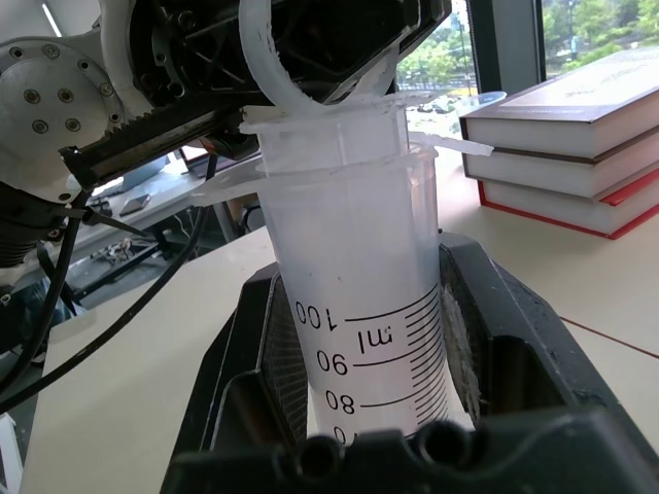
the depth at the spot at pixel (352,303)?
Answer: 8 centimetres
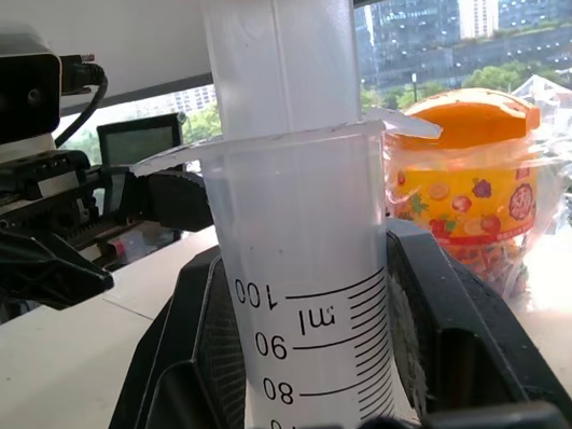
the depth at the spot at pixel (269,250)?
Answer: 8 centimetres
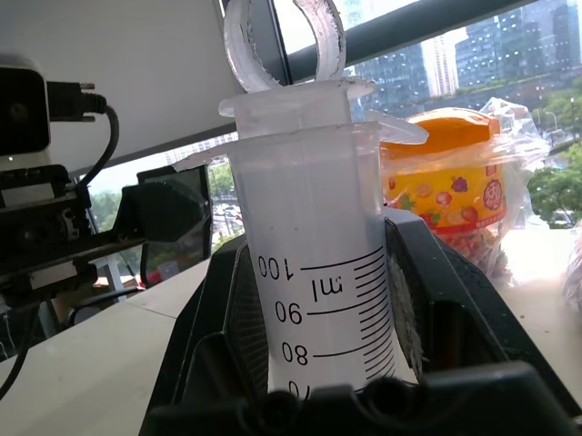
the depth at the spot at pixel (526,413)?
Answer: 5 centimetres
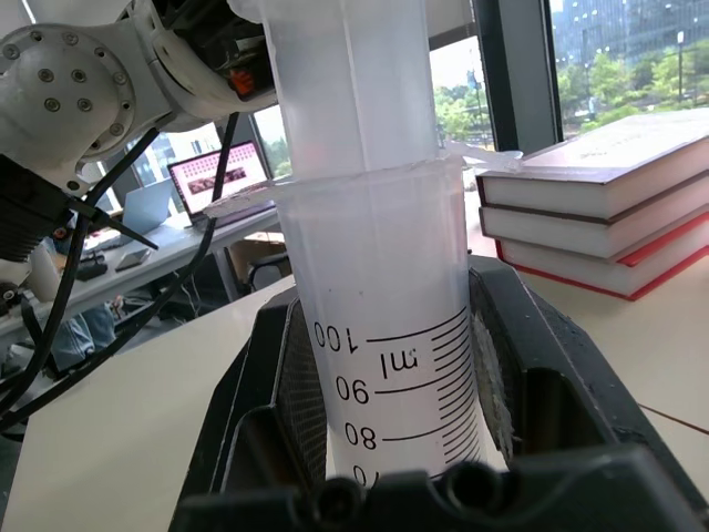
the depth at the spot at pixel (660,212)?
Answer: 41 centimetres
